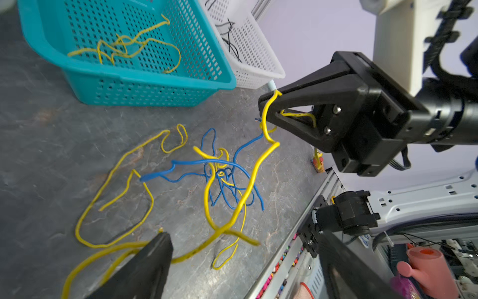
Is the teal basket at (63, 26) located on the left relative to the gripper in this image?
Yes.
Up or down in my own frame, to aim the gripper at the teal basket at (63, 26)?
Up.
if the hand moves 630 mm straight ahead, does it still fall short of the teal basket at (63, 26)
No.
